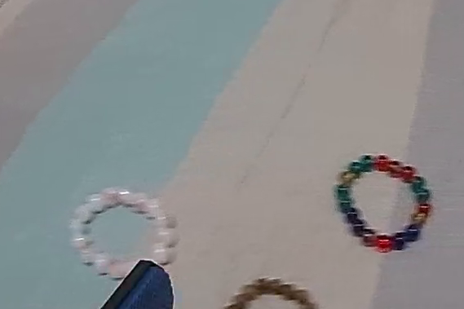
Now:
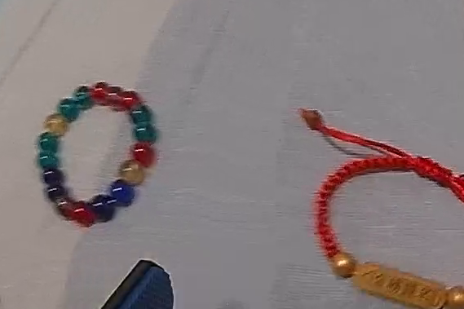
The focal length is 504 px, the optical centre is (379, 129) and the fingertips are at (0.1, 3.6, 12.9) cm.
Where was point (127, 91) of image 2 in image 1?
[405, 166]
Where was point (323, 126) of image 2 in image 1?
out of view
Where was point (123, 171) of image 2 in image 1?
[414, 219]
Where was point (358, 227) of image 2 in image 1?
out of view
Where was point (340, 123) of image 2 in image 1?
out of view
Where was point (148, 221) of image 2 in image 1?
[435, 253]
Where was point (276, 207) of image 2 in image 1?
out of view
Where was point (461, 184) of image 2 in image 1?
out of view
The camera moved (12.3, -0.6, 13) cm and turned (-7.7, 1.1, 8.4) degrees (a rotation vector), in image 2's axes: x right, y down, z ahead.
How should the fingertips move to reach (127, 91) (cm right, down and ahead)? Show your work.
In image 1: (405, 166)
Lens distortion: too large to triangulate
Depth: about 20.2 cm
Right of the camera: about -11.1 cm
Down from the camera: about -1.7 cm
From the fingertips = (right, down, depth) - fingertips = (-11.1, -1.7, 20.2) - (0.1, 3.6, 12.9) = (-11.2, -5.3, 7.3) cm
Is that point where the fingertips would close? no
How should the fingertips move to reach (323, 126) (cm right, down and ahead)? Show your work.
In image 1: out of view, so can't triangulate
Depth: about 19.4 cm
Right of the camera = (x - centre x) * depth / focal length = (323 - 379) * 19.4 / 504 = -2.2 cm
Down from the camera = (y - centre y) * depth / focal length = (126 - 129) * 19.4 / 504 = -0.1 cm
From the fingertips = (right, down, depth) - fingertips = (-2.2, -0.1, 19.4) - (0.1, 3.6, 12.9) = (-2.3, -3.7, 6.5) cm
Is that point where the fingertips would close? no
